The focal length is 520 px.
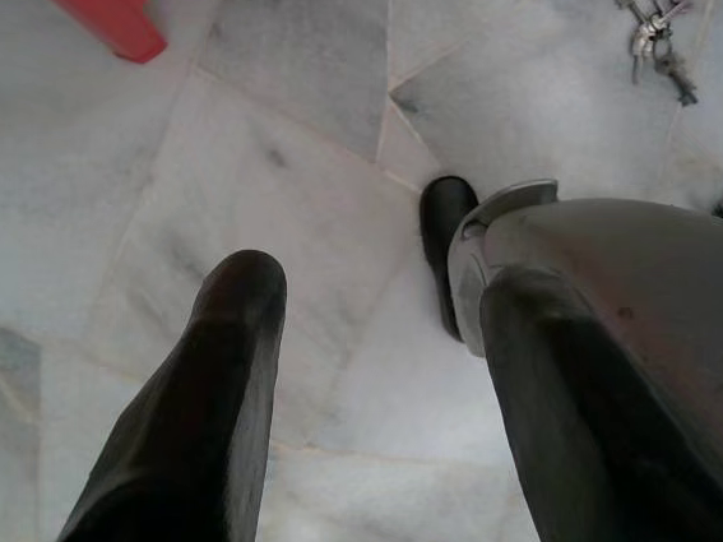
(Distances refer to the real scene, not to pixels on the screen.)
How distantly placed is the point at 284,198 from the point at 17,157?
0.327m

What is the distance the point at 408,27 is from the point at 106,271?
1.503 ft

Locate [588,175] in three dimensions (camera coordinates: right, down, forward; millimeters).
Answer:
(259, -110, 598)

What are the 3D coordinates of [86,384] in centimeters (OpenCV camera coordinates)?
(-35.5, 14.6, 65.7)

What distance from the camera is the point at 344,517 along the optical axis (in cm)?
68.7

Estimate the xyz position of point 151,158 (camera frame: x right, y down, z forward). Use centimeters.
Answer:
(-24.8, -13.3, 60.1)

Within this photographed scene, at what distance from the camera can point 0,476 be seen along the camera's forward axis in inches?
27.17

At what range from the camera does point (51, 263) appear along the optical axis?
0.628m

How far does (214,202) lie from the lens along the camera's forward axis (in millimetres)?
609

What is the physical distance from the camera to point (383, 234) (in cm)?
61.0

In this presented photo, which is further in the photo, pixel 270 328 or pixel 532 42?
pixel 532 42

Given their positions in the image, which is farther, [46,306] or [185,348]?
[46,306]

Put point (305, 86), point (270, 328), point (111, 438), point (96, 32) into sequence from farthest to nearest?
point (305, 86)
point (96, 32)
point (270, 328)
point (111, 438)

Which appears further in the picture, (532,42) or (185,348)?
(532,42)

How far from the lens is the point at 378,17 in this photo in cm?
56.9

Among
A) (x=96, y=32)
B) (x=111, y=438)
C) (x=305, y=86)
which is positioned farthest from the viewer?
(x=305, y=86)

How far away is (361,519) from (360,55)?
58.0cm

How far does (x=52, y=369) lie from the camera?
65.5 cm

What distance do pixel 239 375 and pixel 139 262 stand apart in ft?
2.019

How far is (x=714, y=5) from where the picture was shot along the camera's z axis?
1.843 feet

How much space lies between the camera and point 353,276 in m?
0.620

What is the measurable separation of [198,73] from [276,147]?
0.397 ft

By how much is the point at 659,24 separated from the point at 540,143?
175 millimetres
